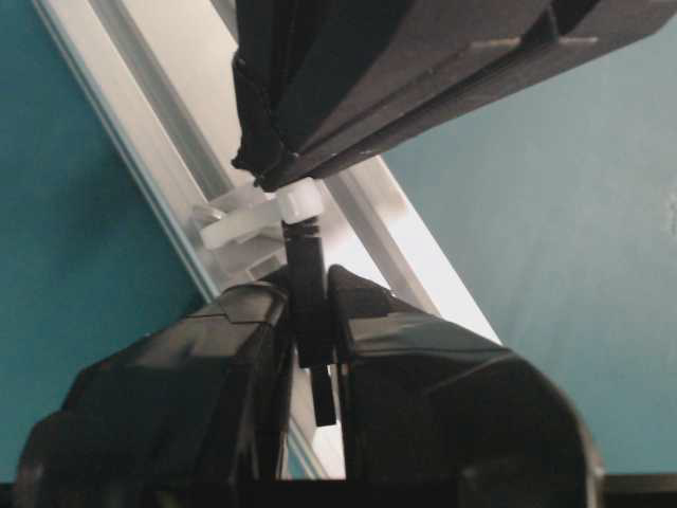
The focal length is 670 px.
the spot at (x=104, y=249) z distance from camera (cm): 18.4
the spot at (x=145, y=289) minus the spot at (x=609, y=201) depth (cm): -3.2
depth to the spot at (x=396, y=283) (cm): 16.3
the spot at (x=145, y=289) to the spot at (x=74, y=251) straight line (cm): 2.2
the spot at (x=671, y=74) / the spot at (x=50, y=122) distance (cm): 20.4
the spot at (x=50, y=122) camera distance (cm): 19.1
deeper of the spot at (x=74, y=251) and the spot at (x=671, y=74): spot at (x=671, y=74)
